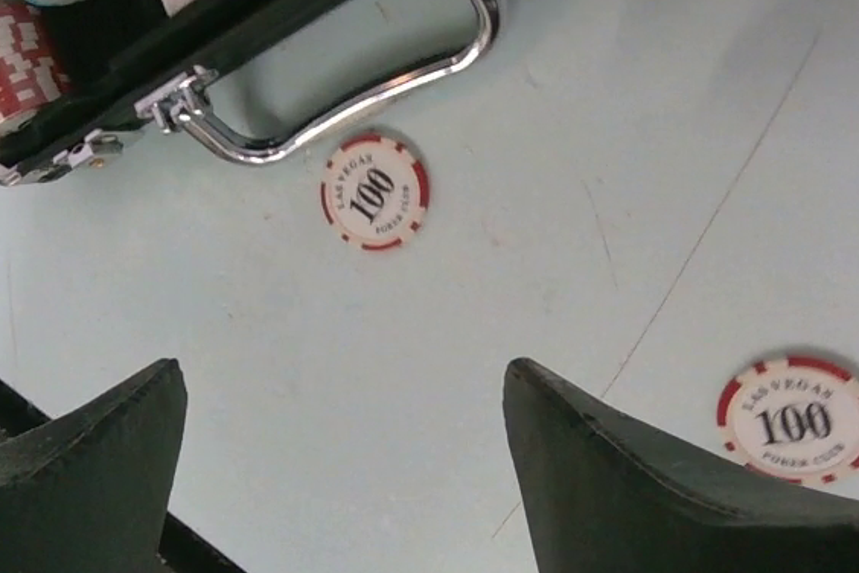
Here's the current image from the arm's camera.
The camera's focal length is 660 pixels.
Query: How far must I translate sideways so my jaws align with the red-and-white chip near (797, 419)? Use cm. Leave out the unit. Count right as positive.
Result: 13.5
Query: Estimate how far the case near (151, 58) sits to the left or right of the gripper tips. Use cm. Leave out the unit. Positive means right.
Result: -6.1
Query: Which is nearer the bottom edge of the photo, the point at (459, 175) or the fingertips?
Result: the fingertips
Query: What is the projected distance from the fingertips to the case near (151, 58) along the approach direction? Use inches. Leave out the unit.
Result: 4.4
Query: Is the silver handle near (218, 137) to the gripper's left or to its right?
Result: left
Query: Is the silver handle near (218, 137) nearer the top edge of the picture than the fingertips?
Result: yes
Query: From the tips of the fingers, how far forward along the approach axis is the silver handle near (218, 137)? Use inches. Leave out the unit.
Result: 4.2
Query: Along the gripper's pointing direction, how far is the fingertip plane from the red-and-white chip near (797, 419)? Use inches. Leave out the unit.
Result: 0.5
